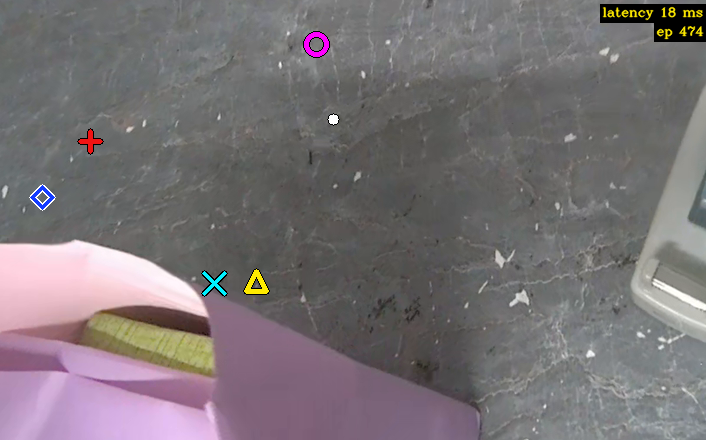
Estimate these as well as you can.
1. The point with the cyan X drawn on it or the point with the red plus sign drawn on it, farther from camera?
The more distant is the point with the red plus sign drawn on it.
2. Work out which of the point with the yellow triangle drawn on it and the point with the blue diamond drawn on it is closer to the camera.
That would be the point with the yellow triangle drawn on it.
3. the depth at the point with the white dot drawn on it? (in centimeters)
That's 40.6 centimetres.
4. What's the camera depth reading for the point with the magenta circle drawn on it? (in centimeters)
Somewhere near 43.4 centimetres.
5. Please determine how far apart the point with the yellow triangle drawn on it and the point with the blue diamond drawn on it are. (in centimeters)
They're about 22.9 centimetres apart.
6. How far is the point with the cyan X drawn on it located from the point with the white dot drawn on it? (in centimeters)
About 12.7 centimetres.
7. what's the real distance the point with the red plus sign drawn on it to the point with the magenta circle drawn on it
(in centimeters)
About 20.6 centimetres apart.
